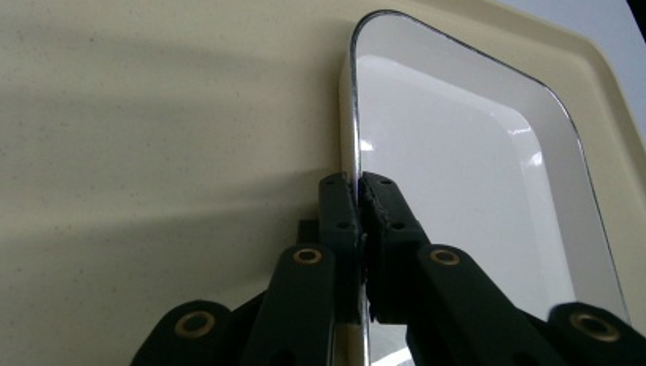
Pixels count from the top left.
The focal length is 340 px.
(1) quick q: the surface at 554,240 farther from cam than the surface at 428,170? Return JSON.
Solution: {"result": true}
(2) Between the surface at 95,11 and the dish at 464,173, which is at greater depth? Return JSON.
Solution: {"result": "dish at 464,173"}
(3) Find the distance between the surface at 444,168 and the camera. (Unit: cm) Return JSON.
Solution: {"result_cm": 16.4}
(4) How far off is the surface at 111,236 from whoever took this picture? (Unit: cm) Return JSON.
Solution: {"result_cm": 8.8}
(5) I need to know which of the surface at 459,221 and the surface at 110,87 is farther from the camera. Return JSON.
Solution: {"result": "surface at 459,221"}
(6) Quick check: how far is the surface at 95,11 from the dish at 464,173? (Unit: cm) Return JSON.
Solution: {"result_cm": 16.0}
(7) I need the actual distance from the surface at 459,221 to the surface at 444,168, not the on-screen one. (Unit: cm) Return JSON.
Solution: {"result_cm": 2.6}
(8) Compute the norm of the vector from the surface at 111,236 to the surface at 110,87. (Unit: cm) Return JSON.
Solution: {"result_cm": 4.2}
